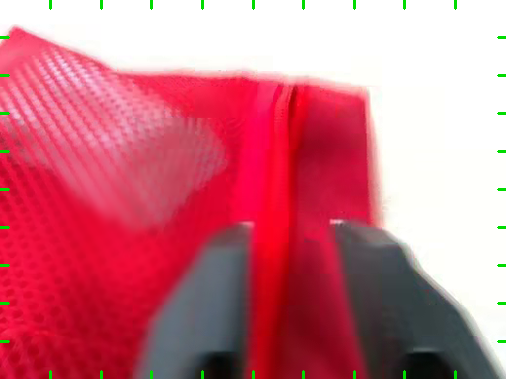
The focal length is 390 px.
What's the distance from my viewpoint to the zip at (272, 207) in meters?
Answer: 0.116
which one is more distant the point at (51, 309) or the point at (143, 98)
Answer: point at (143, 98)
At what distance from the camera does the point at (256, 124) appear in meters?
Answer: 0.142
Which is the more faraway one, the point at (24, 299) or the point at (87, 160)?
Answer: point at (87, 160)
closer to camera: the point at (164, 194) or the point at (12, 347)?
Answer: point at (12, 347)
